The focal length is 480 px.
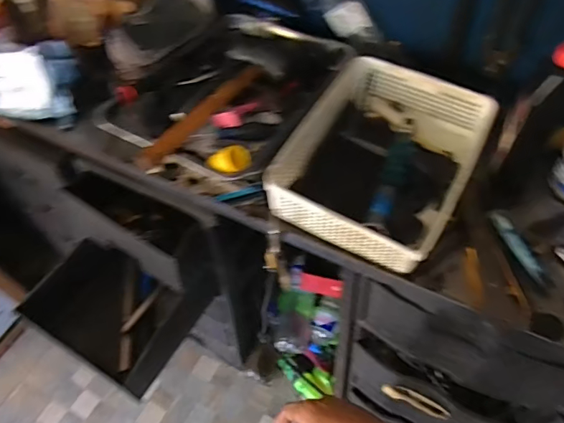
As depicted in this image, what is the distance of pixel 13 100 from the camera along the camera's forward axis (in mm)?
868

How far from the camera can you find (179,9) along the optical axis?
2.833 ft

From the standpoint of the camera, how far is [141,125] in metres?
0.719

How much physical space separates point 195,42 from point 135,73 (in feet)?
0.398

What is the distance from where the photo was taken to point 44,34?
1.046 m

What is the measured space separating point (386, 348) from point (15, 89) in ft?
2.710

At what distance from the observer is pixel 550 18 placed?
2.298 feet

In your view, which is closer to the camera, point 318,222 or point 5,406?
point 318,222

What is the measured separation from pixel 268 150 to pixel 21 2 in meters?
0.701

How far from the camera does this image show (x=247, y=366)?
4.543 feet

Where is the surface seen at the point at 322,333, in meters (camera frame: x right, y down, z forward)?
(0.111, 0.333, 1.300)

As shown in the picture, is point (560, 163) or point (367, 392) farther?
point (367, 392)

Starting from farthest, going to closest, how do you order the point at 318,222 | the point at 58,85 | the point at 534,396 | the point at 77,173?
the point at 77,173 > the point at 58,85 > the point at 534,396 > the point at 318,222

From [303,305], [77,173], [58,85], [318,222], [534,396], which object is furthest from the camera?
[303,305]

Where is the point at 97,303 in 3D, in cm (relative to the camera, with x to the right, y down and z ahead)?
(-40.3, 20.1, 103.7)

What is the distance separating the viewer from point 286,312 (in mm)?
1389

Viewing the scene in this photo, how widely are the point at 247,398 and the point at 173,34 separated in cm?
99.7

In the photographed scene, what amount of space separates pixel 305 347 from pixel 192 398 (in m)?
0.374

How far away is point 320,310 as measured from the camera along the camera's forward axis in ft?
4.436

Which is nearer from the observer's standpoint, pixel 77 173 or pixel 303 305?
pixel 77 173

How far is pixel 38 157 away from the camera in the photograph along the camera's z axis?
1.004 meters

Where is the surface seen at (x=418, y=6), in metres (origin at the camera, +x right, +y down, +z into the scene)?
(0.227, -0.341, 0.790)

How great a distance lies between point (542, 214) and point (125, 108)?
67.9 centimetres
